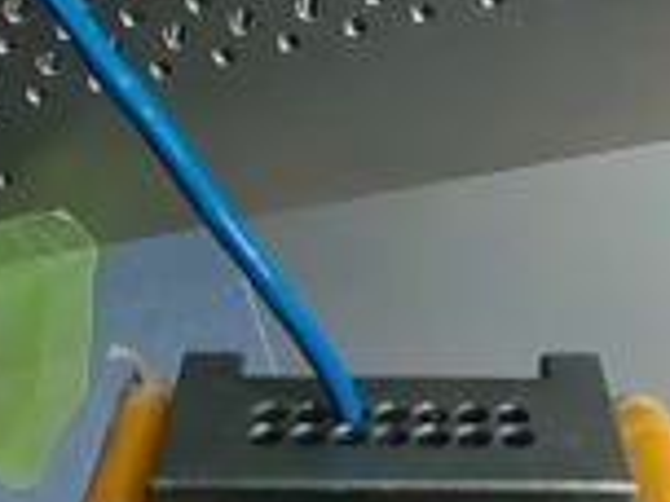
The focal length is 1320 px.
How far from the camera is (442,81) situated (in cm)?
39.0

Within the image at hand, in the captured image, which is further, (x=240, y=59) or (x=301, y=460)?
(x=240, y=59)

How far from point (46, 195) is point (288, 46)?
103 mm

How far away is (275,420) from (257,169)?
0.997 feet

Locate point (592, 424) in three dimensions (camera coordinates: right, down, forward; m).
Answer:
(0.023, 0.016, 0.118)

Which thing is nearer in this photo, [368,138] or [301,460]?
[301,460]

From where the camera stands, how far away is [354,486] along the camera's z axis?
11.0 centimetres

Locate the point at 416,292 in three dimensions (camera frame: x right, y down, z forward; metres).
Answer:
(0.038, 0.020, 0.617)

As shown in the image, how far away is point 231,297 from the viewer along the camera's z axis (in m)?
0.622

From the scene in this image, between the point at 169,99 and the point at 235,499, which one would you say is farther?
the point at 169,99

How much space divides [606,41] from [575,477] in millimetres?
283

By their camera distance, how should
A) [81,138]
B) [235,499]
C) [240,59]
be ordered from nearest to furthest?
[235,499] < [240,59] < [81,138]

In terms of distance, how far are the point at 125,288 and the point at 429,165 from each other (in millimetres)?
240

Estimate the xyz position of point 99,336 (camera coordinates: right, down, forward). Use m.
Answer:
(-0.109, 0.040, 0.618)

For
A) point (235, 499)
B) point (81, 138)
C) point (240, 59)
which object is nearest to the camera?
point (235, 499)

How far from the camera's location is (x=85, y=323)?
45.3cm

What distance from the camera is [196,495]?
111mm

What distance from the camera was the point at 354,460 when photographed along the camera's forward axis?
0.371ft

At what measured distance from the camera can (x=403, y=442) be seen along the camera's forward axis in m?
0.118

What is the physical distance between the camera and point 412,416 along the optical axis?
0.120 meters

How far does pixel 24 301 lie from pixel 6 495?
218mm

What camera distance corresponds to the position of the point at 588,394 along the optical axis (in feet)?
0.403
